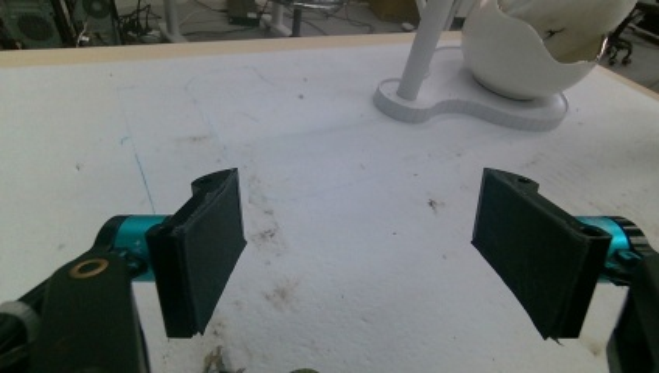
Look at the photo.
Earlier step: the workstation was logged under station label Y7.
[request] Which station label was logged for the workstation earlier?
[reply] The workstation was logged under station label Y7.
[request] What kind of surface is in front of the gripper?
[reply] A white tabletop with smudges and marks
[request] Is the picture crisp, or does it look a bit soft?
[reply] It looks a bit soft and grainy, with fairly dull, even lighting.
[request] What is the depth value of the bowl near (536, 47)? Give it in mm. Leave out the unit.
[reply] 300
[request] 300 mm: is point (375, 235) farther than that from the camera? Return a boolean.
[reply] false
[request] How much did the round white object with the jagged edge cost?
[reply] Can't tell its price from the photo
